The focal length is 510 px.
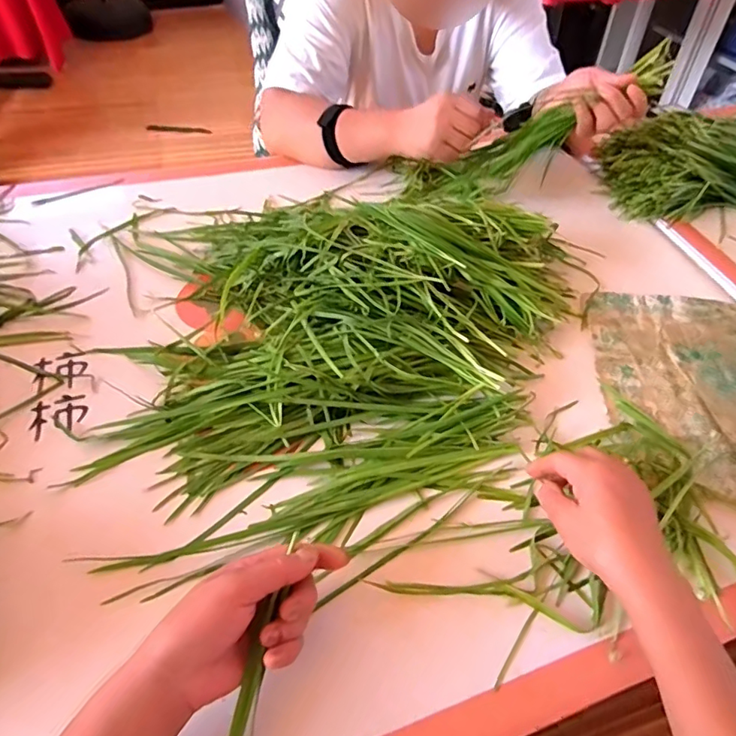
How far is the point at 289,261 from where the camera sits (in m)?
0.582

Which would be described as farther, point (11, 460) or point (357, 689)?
point (11, 460)

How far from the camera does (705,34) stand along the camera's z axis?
2.021 m

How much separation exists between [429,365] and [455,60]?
0.673 metres

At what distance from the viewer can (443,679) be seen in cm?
34.0

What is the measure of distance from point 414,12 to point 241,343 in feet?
2.165

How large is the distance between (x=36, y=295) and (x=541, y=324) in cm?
54.7

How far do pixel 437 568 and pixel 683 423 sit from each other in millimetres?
286

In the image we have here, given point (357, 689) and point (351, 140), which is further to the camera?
point (351, 140)

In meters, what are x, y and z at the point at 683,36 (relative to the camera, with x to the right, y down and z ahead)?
(1.286, -1.331, 2.088)

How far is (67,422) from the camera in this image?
1.623ft

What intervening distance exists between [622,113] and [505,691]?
643 millimetres

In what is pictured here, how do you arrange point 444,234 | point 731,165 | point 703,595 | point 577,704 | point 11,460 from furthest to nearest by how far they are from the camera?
point 731,165, point 444,234, point 11,460, point 703,595, point 577,704

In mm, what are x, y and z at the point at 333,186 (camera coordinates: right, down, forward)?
(-43, -254, 770)

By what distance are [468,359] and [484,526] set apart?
160 mm

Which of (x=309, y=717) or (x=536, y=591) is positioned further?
(x=536, y=591)

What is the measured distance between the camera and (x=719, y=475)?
433 mm

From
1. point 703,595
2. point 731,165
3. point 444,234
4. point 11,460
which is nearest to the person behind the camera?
point 703,595

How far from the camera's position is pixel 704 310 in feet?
1.870

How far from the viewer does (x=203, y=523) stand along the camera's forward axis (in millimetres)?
427

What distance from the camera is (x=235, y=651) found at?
12.69 inches

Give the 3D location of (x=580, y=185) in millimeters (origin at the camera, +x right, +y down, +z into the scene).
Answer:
(317, -265, 755)

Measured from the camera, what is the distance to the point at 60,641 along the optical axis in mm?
370
